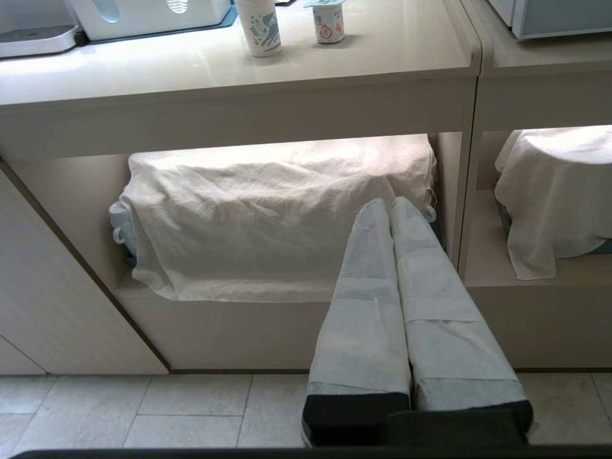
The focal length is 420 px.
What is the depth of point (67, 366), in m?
1.257
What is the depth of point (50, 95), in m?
0.656
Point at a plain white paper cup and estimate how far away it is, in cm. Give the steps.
Pixel: (263, 43)
Edges: (243, 29), (277, 24)
Apparent size = √((277 - 243)² + (29 - 24)²) = 34 px
True size ≈ 5.4 cm
Distance = focal length × true size / apparent size = 420 × 5.4 / 34 = 66.7 cm
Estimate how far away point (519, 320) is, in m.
1.002
